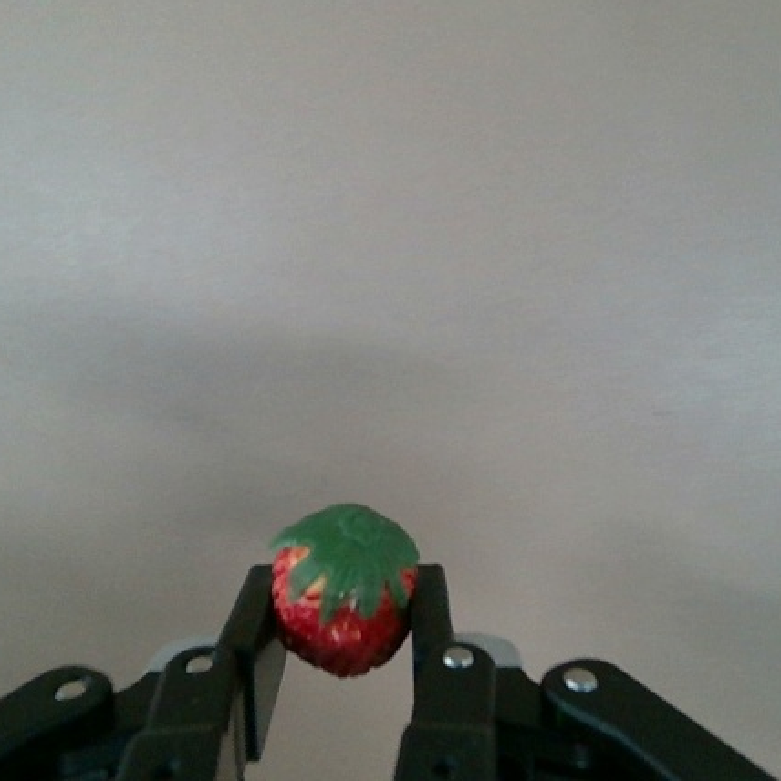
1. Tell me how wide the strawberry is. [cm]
around 2.8 centimeters
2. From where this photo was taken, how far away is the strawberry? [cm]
around 13.7 centimeters
